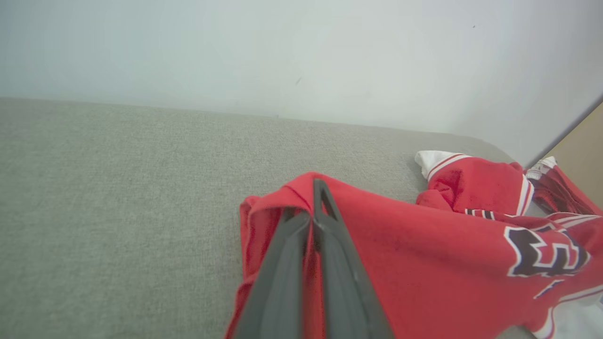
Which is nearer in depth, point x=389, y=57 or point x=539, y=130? That's point x=389, y=57.
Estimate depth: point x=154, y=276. Somewhere near 13.6 centimeters.
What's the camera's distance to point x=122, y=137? It's 21.6 centimeters away.
